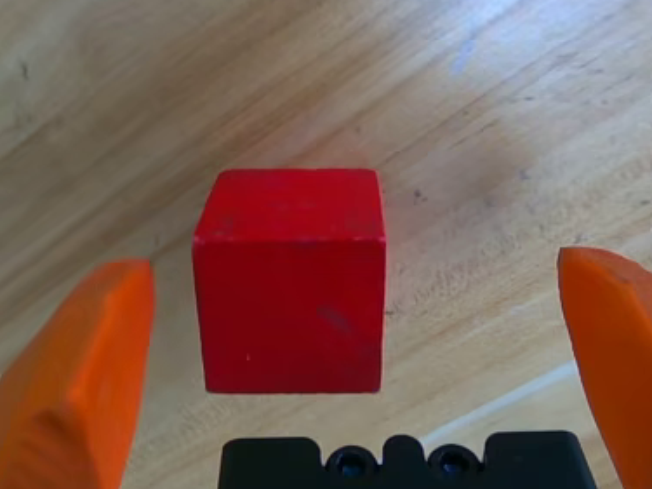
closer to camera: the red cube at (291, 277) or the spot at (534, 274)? red cube at (291, 277)
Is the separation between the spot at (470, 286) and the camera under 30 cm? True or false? True.
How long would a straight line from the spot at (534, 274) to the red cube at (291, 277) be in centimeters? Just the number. 7.8
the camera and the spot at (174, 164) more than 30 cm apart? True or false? False.
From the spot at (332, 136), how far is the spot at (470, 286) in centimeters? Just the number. 5.7
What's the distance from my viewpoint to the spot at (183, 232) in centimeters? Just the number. 18.2
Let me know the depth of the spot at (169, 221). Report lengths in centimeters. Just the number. 18.0
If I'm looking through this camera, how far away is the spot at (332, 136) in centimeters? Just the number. 17.0
